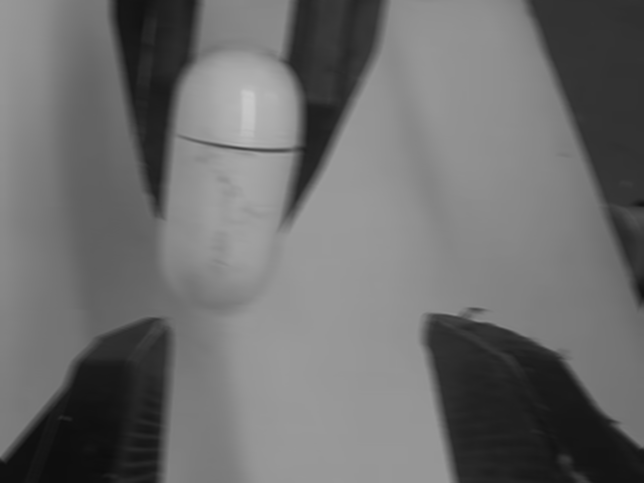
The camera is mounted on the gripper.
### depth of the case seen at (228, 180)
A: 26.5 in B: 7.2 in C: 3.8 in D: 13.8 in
C

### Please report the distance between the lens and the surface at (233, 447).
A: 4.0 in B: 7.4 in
B

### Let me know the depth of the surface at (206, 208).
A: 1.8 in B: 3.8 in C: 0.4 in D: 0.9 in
B

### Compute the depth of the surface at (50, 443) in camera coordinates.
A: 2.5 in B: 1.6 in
A

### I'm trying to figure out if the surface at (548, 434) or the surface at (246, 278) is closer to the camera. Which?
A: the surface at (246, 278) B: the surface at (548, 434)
B

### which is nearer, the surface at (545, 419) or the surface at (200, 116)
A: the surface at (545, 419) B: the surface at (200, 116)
A

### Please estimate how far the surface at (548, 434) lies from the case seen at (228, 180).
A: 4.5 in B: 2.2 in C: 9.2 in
B

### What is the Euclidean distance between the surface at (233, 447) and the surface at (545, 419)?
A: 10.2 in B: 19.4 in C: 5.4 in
C

